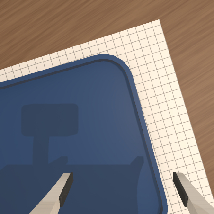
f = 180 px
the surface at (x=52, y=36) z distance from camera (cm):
21.5
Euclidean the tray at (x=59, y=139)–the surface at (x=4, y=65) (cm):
11.0
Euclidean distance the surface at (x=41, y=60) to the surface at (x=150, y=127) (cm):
14.8
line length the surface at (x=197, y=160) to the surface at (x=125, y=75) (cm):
12.5
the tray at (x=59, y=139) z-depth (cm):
20.9
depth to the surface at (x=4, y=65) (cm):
22.1
